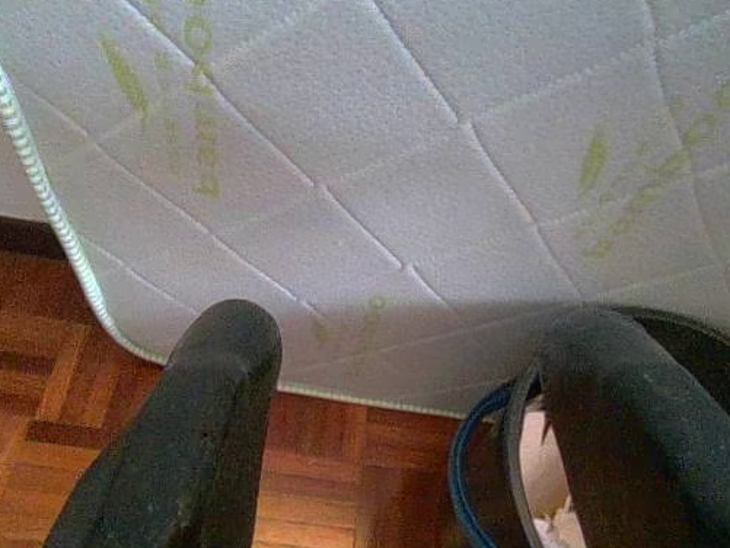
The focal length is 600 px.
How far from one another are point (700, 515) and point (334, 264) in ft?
1.389

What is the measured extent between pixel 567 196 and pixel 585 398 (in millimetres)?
330

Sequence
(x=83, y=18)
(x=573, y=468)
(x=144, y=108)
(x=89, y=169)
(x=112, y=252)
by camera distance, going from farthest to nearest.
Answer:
(x=112, y=252), (x=89, y=169), (x=144, y=108), (x=83, y=18), (x=573, y=468)

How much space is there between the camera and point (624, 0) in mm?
282

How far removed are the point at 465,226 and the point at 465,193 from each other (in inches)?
1.38

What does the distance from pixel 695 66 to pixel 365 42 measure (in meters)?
0.170

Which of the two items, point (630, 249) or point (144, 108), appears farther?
point (630, 249)

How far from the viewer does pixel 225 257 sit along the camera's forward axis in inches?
18.90

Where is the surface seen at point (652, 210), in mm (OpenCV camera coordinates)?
(192, -42, 397)

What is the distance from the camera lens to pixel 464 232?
431 millimetres

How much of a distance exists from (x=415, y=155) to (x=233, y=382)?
1.048 feet

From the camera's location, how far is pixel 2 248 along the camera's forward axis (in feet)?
2.387

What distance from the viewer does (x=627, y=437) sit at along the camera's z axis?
7.3 cm

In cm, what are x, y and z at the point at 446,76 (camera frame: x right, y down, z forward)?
(4.4, -10.6, 32.5)

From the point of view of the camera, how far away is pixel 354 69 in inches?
12.85

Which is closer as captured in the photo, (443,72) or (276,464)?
(443,72)

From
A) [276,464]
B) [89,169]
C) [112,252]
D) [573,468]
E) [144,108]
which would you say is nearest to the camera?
[573,468]

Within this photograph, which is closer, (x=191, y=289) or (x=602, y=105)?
(x=602, y=105)

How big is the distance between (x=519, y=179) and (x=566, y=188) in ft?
0.105

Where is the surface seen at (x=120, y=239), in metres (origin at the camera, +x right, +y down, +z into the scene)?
(-0.195, -0.027, 0.475)

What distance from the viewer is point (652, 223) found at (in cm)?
40.8

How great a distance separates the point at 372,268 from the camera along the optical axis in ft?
1.563

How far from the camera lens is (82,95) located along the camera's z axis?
358 millimetres
